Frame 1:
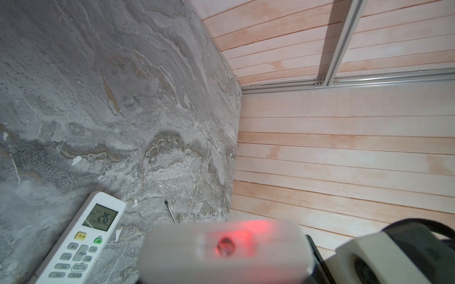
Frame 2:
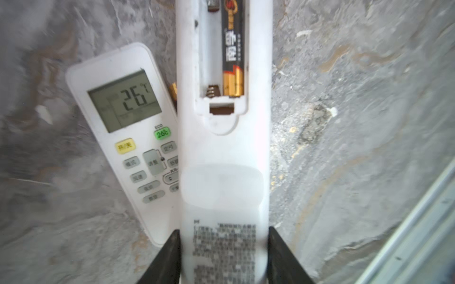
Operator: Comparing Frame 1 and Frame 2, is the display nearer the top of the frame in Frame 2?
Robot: Yes
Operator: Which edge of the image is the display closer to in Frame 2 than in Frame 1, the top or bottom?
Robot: Top
